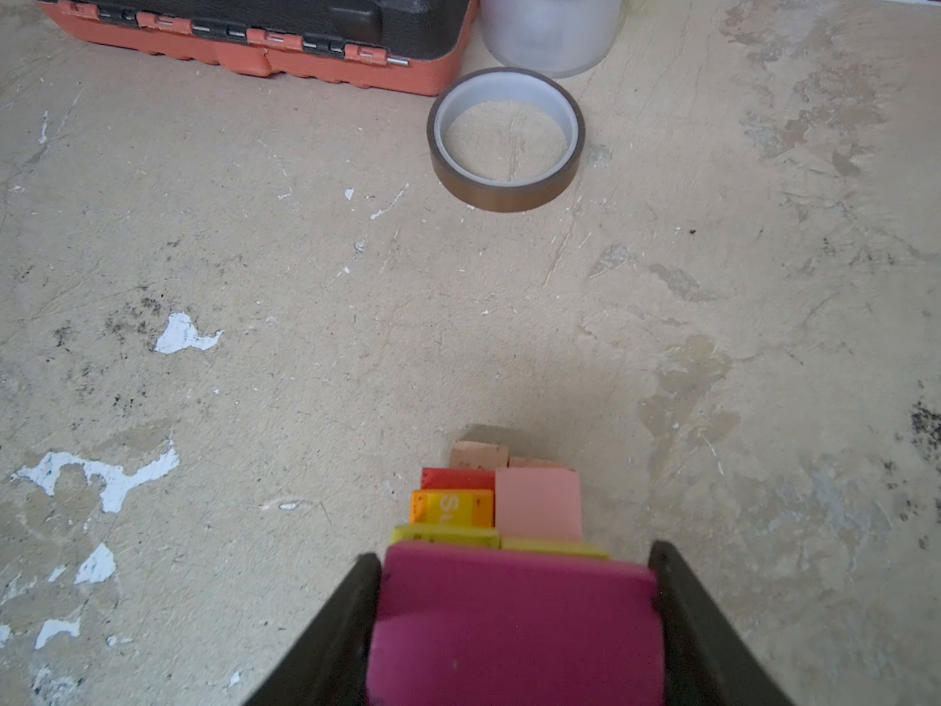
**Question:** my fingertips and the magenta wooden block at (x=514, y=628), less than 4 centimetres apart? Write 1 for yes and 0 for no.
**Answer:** 1

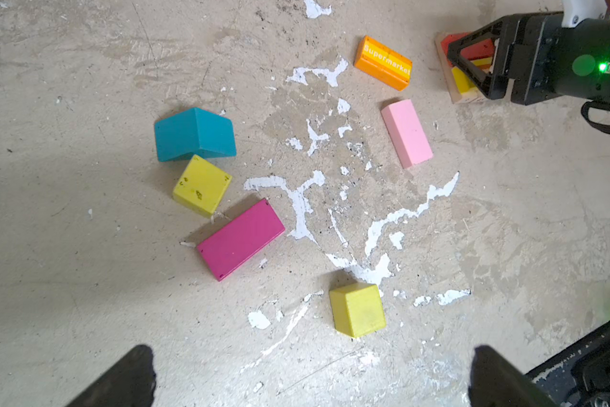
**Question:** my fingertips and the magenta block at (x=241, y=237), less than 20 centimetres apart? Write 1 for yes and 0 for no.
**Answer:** 1

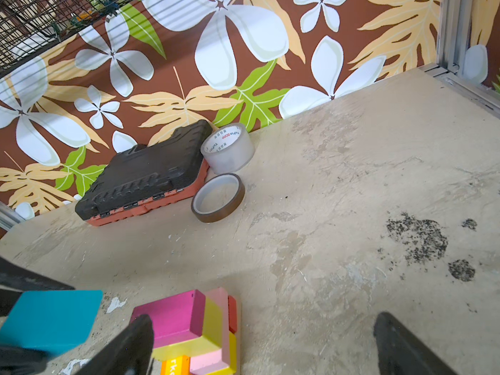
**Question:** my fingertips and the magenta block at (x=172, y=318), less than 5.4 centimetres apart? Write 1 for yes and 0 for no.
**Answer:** 0

